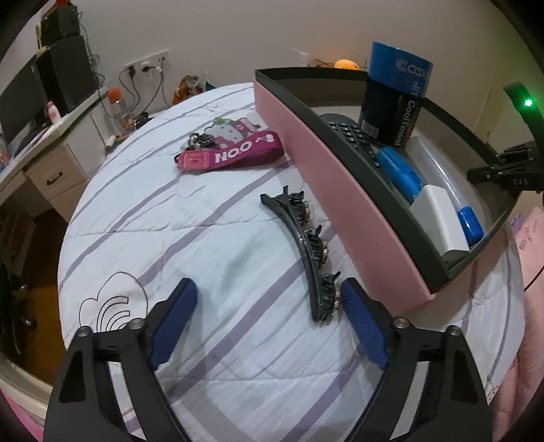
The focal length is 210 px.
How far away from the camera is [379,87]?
0.15m

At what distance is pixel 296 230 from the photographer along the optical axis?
13.1 centimetres

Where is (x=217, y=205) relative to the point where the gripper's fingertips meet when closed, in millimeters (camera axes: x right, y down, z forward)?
(-37, -49, 25)

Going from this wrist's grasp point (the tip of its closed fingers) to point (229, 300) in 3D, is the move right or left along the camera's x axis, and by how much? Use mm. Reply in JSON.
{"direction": "left", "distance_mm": 21}

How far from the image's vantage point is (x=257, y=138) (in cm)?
17.9

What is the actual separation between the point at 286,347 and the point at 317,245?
6.3 cm

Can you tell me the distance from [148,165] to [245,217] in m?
0.13

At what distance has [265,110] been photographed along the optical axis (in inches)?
8.67

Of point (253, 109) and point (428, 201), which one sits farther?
point (253, 109)

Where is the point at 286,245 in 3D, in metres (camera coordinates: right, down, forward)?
(0.013, 0.014, 0.135)

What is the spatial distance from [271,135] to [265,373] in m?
0.18

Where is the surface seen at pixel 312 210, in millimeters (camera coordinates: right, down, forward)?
(33, -10, 152)

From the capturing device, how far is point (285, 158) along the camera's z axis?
19.1cm

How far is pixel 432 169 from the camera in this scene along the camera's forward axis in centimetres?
15.7

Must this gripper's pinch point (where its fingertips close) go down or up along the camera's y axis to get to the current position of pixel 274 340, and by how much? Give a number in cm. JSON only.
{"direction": "down", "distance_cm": 2.7}

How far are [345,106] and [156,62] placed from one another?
1.06 metres

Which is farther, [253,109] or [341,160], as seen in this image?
[253,109]

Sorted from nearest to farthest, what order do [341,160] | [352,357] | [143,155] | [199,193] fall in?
[352,357]
[341,160]
[199,193]
[143,155]

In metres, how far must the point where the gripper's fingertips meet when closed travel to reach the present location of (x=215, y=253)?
0.04

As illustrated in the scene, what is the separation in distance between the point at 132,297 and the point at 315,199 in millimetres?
149

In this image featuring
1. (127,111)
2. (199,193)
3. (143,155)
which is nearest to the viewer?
(199,193)

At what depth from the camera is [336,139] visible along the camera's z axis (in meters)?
0.11

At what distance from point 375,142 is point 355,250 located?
144 mm

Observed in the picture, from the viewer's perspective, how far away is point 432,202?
10.0 centimetres

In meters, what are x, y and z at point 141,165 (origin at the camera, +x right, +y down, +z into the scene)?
(-0.136, -0.064, 0.194)

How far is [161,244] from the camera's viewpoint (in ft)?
0.44
